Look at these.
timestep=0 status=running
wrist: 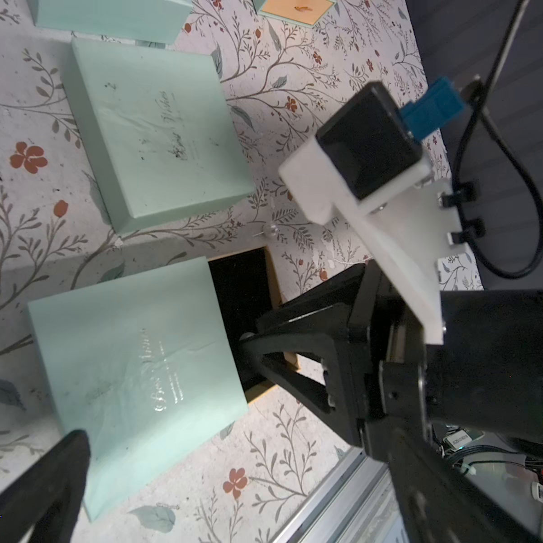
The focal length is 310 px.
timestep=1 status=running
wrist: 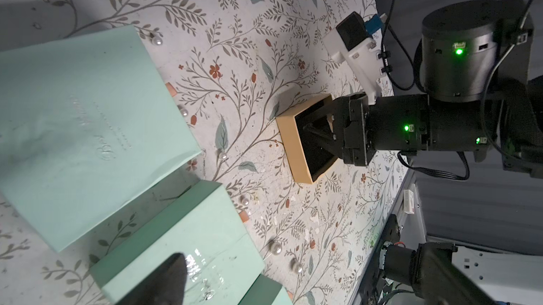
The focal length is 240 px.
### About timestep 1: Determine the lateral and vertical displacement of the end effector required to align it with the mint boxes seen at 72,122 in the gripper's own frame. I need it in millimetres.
125 to the left, 32 up

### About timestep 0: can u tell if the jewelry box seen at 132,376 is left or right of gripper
left

